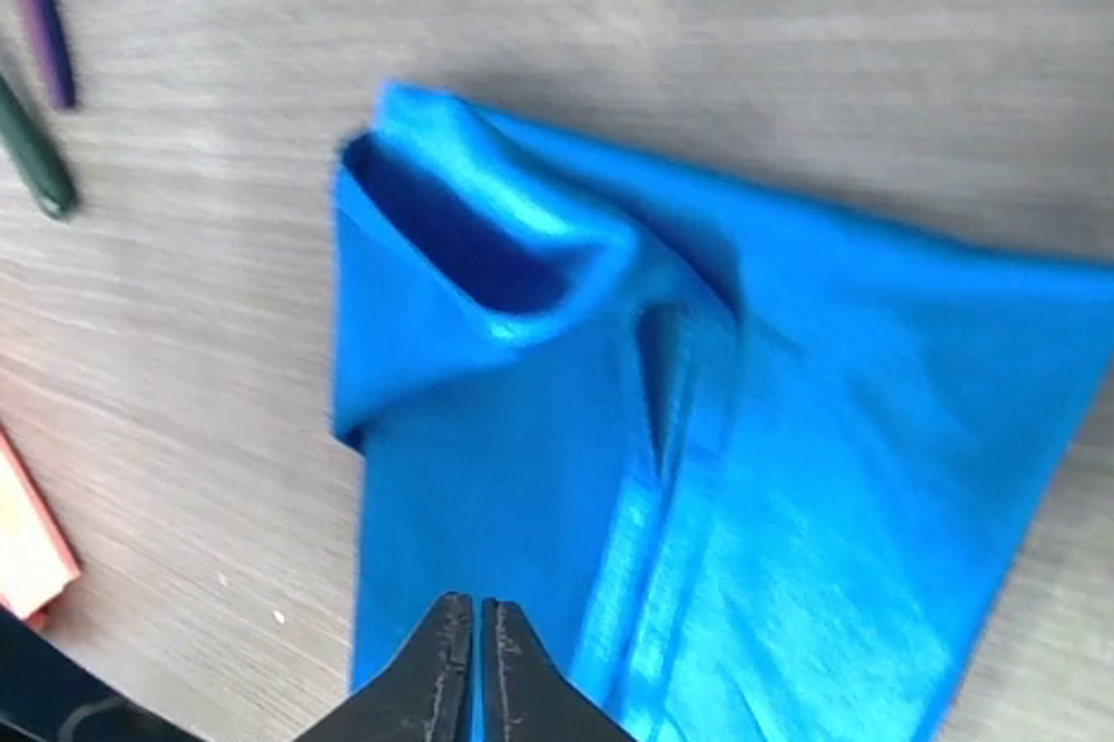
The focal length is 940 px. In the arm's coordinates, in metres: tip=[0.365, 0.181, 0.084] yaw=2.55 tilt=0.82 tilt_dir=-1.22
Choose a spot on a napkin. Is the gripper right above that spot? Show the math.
Napkin: at (774, 483)
Spot straight below the gripper: (685, 493)
Gap right in the picture ≈ 0.019 m
Gap up in the picture ≈ 0.008 m
Picture right, in the arm's axes = (cos(yaw), sin(yaw)) = (cos(2.55), sin(2.55)) = (-0.830, 0.558)
Picture up, in the arm's axes = (-sin(yaw), cos(yaw)) = (-0.558, -0.830)
Move = gap right × picture right + gap up × picture up = 0.019 × (-0.830, 0.558) + 0.008 × (-0.558, -0.830) = (-0.020, 0.004) m
Goal = tip + move = (0.365, 0.181) + (-0.020, 0.004) = (0.345, 0.185) m
Distance to move = √((-0.020)² + 0.004²) = 0.02040 m
Lined up (within 0.02 m)? 0.02040 ≥ 0.02, so no
